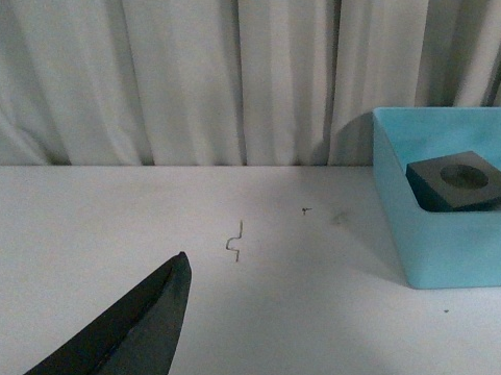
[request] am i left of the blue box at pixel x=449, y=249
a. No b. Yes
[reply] b
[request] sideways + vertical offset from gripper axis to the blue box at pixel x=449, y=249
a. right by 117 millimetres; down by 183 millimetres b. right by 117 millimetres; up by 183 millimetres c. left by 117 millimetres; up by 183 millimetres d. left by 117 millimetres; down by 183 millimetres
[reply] a
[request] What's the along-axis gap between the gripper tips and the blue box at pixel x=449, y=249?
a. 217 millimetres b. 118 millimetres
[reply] a
